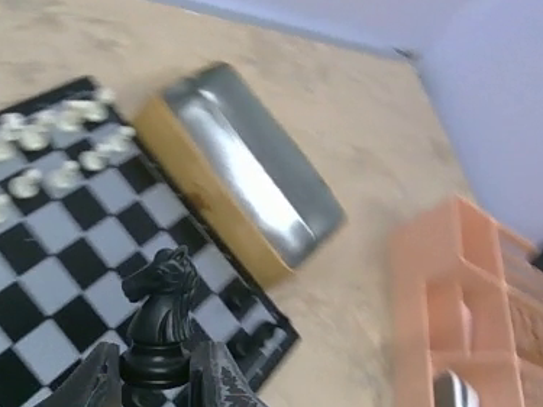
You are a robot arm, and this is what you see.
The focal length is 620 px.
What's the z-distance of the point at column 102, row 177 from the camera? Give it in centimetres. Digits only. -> 46.7
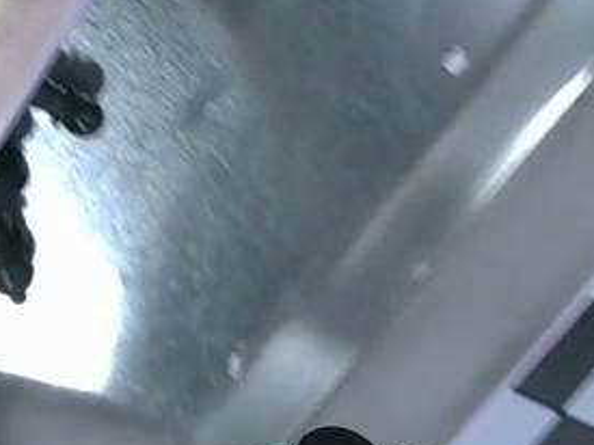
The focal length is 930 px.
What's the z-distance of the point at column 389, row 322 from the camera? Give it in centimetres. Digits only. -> 23.4
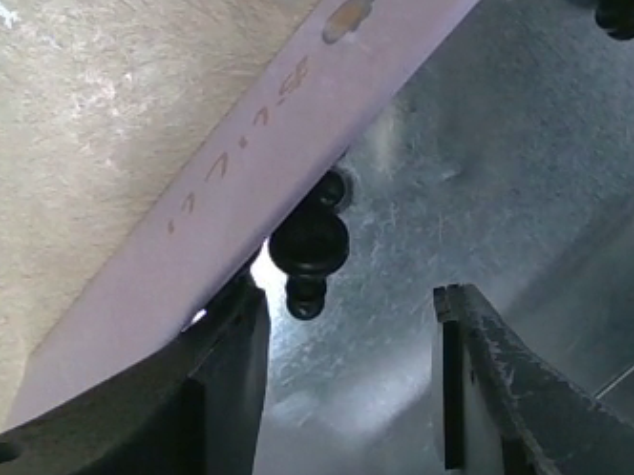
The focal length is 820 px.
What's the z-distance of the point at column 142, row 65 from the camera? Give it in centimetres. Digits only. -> 15.0
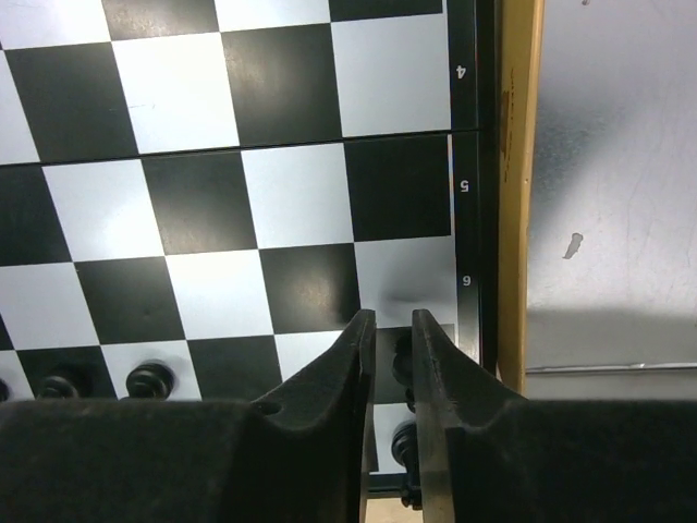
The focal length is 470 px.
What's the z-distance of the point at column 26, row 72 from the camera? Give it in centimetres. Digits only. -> 14.8
